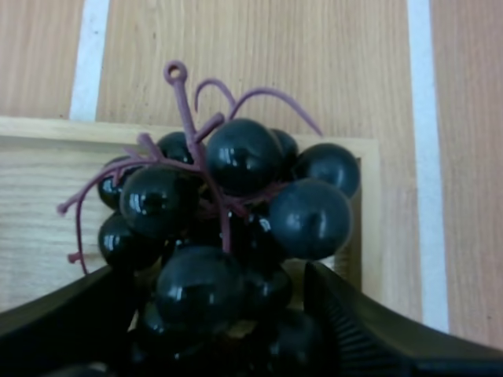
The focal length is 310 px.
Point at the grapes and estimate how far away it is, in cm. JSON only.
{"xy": [239, 156], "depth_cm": 7.6}
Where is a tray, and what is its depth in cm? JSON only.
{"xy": [47, 203], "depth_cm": 12.6}
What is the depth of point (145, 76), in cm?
14.3
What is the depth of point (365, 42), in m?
0.150
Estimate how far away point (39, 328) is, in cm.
6.7
